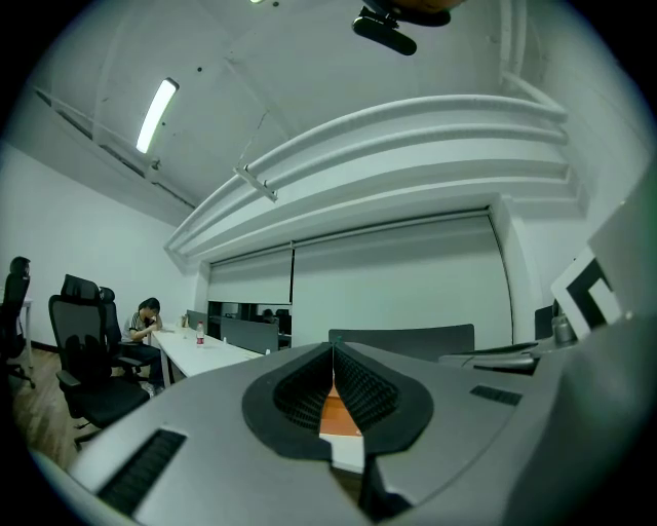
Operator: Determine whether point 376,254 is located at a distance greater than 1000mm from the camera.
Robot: yes
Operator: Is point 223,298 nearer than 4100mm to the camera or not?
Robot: yes
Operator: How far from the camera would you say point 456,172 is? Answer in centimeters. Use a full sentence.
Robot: From the viewpoint of this photo, point 456,172 is 86.7cm away.
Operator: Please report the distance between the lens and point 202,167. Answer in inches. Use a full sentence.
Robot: From the lens, point 202,167 is about 80.6in away.
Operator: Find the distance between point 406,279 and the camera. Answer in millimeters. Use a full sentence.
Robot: From where the picture was taken, point 406,279 is about 1071mm away.
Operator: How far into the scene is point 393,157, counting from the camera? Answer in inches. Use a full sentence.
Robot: Relative to the camera, point 393,157 sits at a depth of 40.0in.
